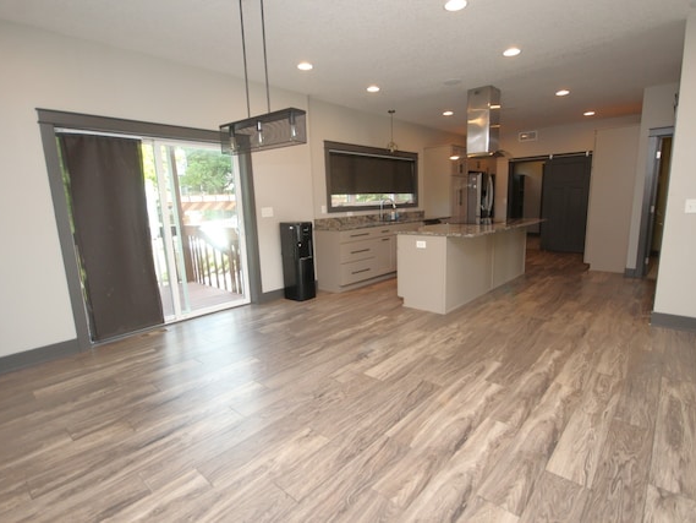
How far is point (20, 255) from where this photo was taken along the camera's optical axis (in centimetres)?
299

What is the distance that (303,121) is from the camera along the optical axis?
2556 mm

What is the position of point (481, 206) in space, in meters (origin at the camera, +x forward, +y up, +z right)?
(7.47, 1.19, 2.89)

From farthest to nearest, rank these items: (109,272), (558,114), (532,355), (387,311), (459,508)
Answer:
(558,114) > (387,311) > (109,272) > (532,355) > (459,508)

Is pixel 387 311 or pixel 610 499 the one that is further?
pixel 387 311

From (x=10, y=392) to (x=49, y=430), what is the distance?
32.0 inches

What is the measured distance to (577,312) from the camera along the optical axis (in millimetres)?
3841

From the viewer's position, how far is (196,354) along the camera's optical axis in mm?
3214

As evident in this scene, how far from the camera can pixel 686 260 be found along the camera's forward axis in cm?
315

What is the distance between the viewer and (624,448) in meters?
1.79

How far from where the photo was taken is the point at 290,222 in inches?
192

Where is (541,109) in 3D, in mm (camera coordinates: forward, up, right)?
(6065, 2679, 3422)

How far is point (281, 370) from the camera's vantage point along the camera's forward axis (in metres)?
2.84

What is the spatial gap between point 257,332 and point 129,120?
7.94 feet

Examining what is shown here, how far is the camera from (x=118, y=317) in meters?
3.60

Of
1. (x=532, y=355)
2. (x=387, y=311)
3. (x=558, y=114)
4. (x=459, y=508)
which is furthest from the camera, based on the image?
(x=558, y=114)

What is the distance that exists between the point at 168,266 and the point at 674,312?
5.22 meters

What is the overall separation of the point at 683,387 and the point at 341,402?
2.33 metres

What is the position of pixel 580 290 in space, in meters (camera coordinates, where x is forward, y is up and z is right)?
(4.69, -0.40, 3.19)

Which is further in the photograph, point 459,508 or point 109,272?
point 109,272

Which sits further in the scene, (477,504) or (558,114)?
(558,114)

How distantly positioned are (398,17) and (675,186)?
9.63ft

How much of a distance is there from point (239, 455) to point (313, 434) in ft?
1.36
